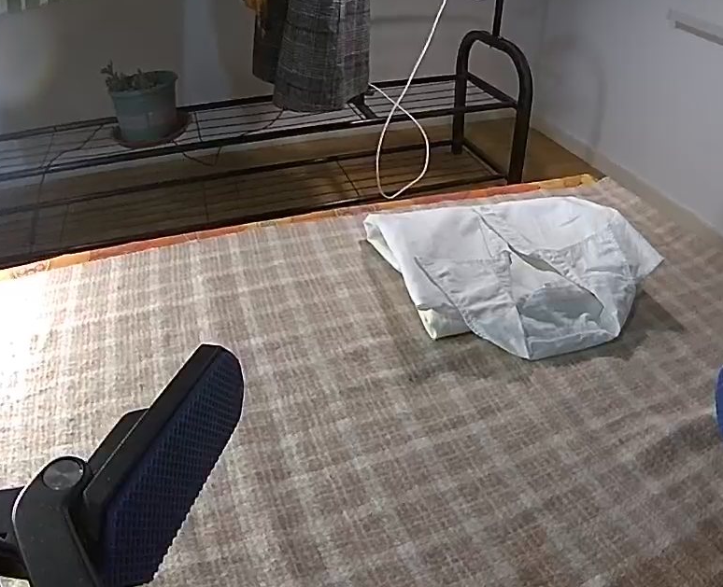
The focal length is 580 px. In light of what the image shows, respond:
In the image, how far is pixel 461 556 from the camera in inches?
14.31

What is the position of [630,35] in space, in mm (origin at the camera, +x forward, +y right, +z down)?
(1307, 711, -683)

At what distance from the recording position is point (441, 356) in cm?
52.2

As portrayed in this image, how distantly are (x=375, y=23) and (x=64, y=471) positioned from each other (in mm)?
1728

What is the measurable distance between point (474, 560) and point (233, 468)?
0.186m

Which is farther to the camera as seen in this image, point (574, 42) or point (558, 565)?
point (574, 42)

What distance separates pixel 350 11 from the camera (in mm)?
983

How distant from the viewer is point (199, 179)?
1.472 meters

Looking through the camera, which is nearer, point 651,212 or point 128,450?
point 128,450

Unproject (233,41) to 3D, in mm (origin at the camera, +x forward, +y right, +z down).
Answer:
(1479, -380, -681)

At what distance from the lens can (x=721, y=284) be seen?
0.597 metres

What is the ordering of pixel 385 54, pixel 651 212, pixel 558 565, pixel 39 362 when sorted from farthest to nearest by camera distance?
1. pixel 385 54
2. pixel 651 212
3. pixel 39 362
4. pixel 558 565

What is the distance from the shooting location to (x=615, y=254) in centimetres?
57.0

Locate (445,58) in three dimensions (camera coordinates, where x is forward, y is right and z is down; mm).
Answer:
(1692, 251, -738)

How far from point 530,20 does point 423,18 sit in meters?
0.372

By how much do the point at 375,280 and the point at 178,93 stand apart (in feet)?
3.859

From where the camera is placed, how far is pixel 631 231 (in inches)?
23.05

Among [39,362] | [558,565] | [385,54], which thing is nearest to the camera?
[558,565]

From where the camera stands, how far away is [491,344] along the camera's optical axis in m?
0.534

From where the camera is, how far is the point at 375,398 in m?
0.482

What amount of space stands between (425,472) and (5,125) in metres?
1.512

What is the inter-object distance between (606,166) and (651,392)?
4.200 ft

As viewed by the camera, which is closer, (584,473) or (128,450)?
(128,450)
